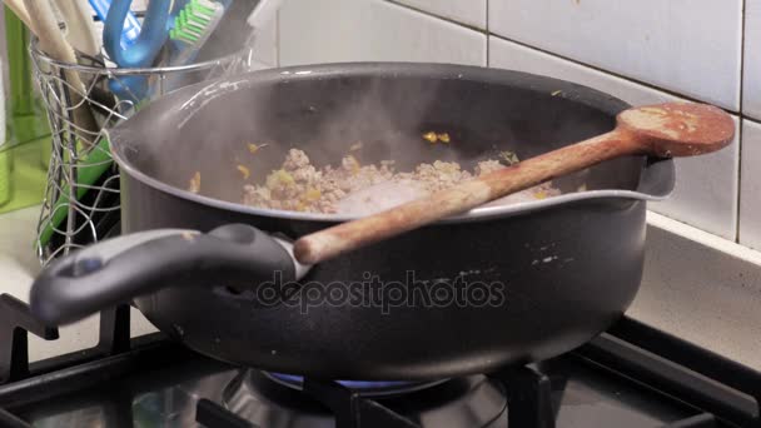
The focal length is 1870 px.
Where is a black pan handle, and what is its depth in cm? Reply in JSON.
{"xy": [157, 269], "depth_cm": 83.6}
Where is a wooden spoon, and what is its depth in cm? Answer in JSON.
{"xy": [535, 170], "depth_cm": 97.6}
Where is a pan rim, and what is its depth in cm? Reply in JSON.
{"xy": [422, 68], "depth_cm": 113.0}
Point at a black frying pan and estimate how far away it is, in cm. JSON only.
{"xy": [417, 274], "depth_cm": 92.3}
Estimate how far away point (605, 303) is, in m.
0.98
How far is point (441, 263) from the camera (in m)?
0.92
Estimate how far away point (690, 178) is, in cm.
114.9
